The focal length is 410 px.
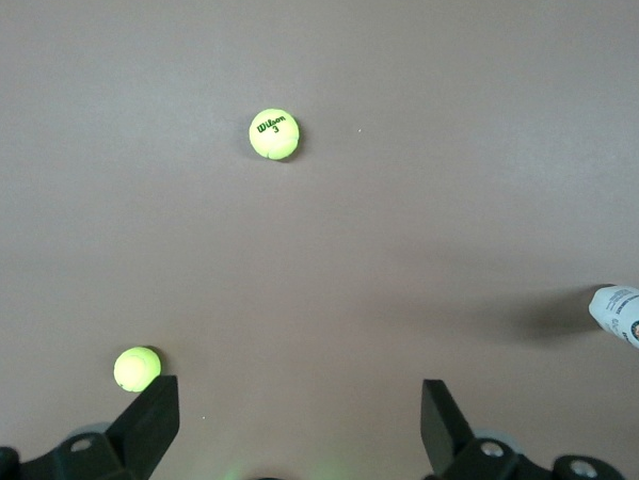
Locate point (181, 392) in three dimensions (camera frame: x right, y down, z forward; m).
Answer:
(-0.230, 0.255, 0.690)

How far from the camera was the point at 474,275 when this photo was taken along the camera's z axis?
639 mm

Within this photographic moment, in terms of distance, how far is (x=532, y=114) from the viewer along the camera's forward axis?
23.64 inches

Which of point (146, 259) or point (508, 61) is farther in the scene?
point (146, 259)

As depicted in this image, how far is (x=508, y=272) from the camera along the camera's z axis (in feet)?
2.08

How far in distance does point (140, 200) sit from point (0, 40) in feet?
1.00

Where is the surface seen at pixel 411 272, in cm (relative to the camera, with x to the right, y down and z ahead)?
(14.3, 5.1, 64.2)

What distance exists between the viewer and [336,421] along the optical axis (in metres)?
0.68

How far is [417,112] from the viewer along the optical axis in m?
0.61

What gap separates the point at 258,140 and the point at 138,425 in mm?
494

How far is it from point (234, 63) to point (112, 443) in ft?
1.94

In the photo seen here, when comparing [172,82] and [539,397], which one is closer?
[172,82]

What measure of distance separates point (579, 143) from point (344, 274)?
0.40 meters

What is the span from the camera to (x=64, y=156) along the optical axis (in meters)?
0.64

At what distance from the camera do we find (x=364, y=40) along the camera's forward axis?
59.7 cm

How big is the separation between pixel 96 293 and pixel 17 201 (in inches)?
7.41

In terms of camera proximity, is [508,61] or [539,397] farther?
[539,397]

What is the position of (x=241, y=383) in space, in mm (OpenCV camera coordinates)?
(-129, 238, 682)

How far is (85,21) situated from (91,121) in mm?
141

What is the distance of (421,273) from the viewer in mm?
642

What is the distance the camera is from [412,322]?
0.65 m
